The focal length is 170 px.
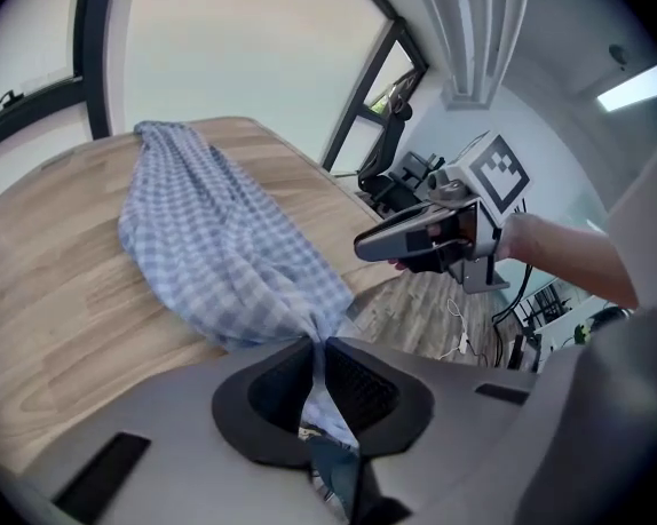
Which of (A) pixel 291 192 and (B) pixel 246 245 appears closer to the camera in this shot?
(B) pixel 246 245

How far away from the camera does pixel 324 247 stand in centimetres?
28.9

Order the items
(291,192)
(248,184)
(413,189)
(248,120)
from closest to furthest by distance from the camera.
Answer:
(248,184) → (291,192) → (248,120) → (413,189)

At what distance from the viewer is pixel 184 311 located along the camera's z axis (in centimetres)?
14.5

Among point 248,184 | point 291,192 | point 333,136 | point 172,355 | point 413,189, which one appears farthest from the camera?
point 333,136

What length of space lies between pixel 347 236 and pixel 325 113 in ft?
4.778

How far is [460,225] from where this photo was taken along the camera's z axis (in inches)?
5.71

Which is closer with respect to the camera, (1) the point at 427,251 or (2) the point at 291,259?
(1) the point at 427,251

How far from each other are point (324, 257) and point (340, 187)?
259 millimetres

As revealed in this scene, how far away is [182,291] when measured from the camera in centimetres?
15.2

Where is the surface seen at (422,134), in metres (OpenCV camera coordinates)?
(1.460, -1.917, 2.072)

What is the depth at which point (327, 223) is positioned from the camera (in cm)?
32.9

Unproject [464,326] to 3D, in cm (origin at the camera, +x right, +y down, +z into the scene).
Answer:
(149.6, 71.7, 160.2)

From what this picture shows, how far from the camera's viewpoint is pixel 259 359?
0.076 meters

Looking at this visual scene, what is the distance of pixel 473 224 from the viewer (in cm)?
13.4

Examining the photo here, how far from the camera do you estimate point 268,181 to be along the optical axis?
0.330 meters

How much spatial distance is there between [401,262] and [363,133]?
214.7cm

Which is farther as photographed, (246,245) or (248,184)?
(248,184)

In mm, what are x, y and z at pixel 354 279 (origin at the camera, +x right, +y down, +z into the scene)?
(41, 28, 276)

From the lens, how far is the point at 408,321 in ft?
4.318

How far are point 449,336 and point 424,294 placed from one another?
0.481 m

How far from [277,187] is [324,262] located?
197mm

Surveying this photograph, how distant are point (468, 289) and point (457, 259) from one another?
40 millimetres
